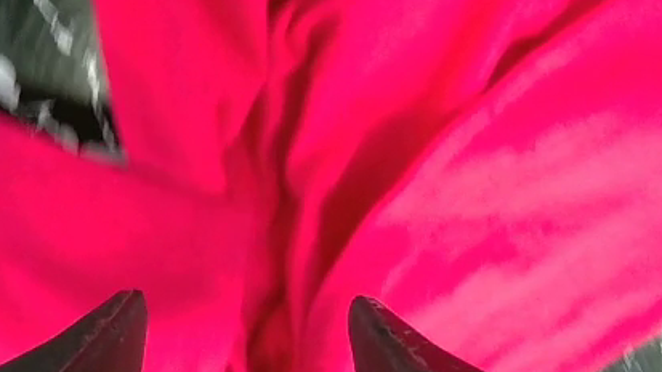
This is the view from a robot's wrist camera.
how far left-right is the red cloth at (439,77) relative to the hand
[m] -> For the red cloth at (439,77): 0.050 m right.
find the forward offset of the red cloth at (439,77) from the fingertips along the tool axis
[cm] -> Looks like 5.6 cm.
